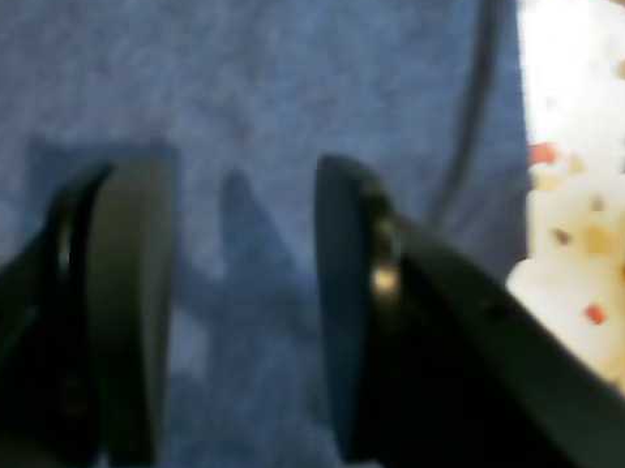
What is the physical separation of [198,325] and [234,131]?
0.06 metres

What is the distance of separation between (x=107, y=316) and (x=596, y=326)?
0.720ft

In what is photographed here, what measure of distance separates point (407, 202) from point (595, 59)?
0.341 ft

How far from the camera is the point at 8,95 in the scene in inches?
7.08

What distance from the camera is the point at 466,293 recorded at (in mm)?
84

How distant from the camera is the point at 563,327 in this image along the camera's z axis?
0.26 meters

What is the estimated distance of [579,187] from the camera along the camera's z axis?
26.4 centimetres

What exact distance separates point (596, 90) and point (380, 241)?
0.684 ft

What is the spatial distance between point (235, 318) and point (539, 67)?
0.474 feet

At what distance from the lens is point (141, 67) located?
196 millimetres

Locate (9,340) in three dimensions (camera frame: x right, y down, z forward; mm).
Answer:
(-32, 11, 74)

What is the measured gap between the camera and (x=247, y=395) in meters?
0.20

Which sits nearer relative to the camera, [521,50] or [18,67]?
[18,67]

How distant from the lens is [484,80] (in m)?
0.24

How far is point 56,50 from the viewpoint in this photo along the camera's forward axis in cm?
18.7

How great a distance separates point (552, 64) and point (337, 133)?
94 millimetres

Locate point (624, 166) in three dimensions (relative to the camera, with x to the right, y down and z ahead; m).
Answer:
(0.112, -0.025, 0.274)

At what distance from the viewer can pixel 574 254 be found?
26.1 centimetres

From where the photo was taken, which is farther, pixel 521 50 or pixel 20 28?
pixel 521 50

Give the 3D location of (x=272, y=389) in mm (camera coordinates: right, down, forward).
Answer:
(-12, 43, 199)
